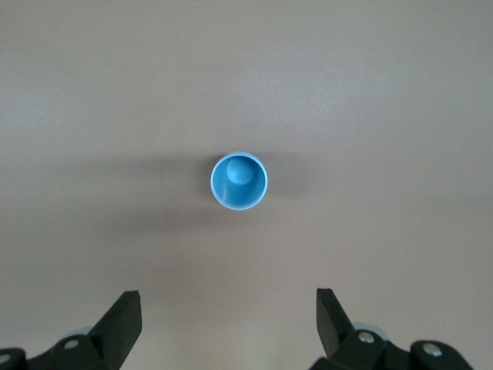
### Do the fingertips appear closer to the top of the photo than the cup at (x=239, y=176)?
No

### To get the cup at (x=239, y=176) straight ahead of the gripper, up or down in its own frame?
Up

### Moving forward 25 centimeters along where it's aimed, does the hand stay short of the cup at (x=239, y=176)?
Yes

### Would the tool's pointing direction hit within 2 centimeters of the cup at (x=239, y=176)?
No

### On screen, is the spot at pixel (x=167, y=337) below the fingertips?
Yes

